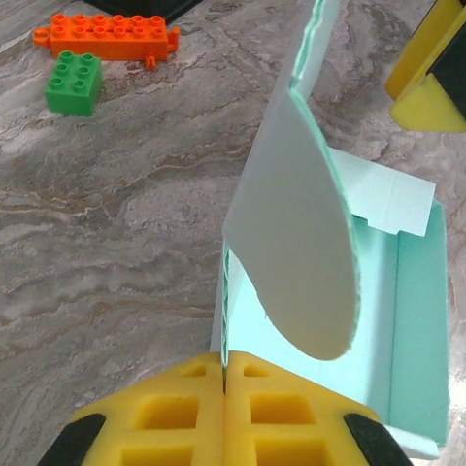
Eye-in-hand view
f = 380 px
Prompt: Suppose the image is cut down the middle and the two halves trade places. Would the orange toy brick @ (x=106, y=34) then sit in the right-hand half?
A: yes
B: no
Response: A

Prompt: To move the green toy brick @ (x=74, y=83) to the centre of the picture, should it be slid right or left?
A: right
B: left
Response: A

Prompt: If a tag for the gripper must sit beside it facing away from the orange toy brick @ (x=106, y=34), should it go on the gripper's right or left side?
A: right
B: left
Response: A

